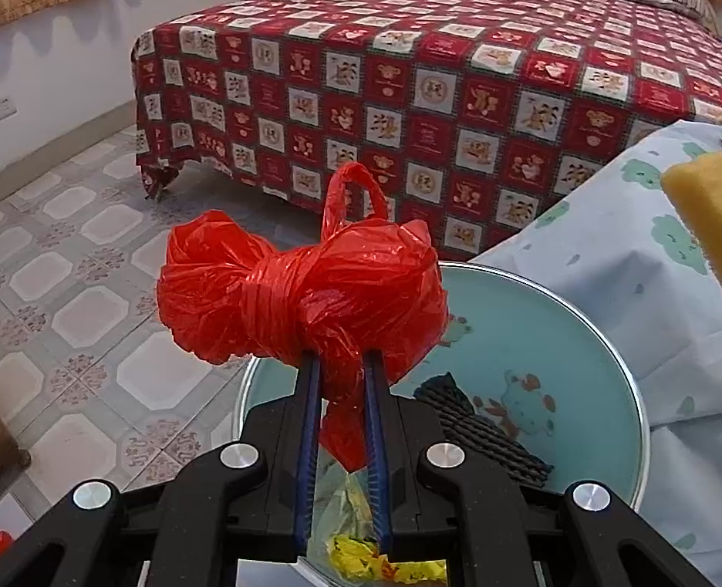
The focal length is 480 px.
Question: Give me the depth of pixel column 134, row 210. [centimetres]
Answer: Roughly 142.0 cm

Question: Can you estimate how far the knotted red bag at column 300, row 296 is from the basin at column 568, row 366 in centimetres?
Answer: Roughly 23.6 cm

Question: is the camera less than 6 cm away from the knotted red bag at column 300, row 296
True or false?
Answer: False

Question: closest to cam between pixel column 186, row 526 and the basin at column 568, row 366?
Answer: Pixel column 186, row 526

Question: Camera-to-pixel column 206, row 271 range in centimetres?
Answer: Roughly 12.3 cm

Question: How far does pixel column 532, row 369 lie from the point of view of this shot in centimetres?
Answer: Roughly 32.0 cm

Question: Who is nearer to the camera, pixel column 402, row 155 or pixel column 23, row 118?
Answer: Pixel column 402, row 155

